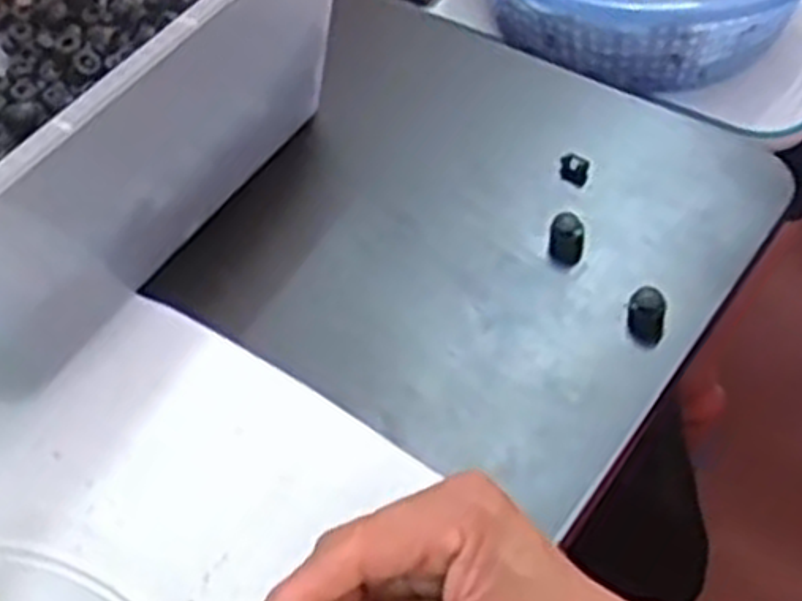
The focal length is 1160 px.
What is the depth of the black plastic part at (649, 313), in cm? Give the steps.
Endpoints: (649, 286), (642, 346)
True span: about 2.8 cm
Span in the image = sqrt((649 - 642)^2 + (346 - 286)^2) = 60 px
Distance = focal length * true span / span in the image = 1160 * 2.8 / 60 = 54.1 cm
